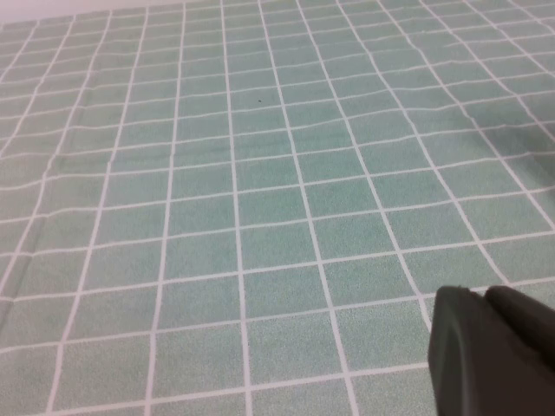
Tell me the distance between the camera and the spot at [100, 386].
Roughly 261 mm from the viewpoint.
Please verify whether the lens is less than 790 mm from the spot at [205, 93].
yes
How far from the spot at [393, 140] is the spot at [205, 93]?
I get 196 mm.
